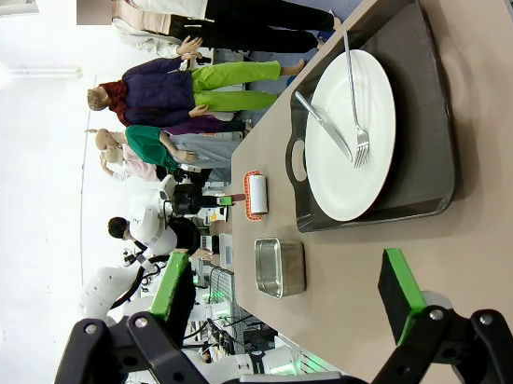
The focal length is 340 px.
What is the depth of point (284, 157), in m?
0.806
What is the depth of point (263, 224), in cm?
94.1
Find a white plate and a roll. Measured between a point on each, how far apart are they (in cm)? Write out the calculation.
White plate: pixel (344, 189), depth ≈ 51.7 cm
Roll: pixel (257, 182), depth ≈ 88.9 cm
Gap in the image plane ≈ 17.1 cm
Depth gap = 88.9 - 51.7 = 37.2 cm
Total distance = √(gap in the image plane² + depth gap²) = √(17.1² + 37.2²) = 40.9 cm
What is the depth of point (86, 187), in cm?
377.2
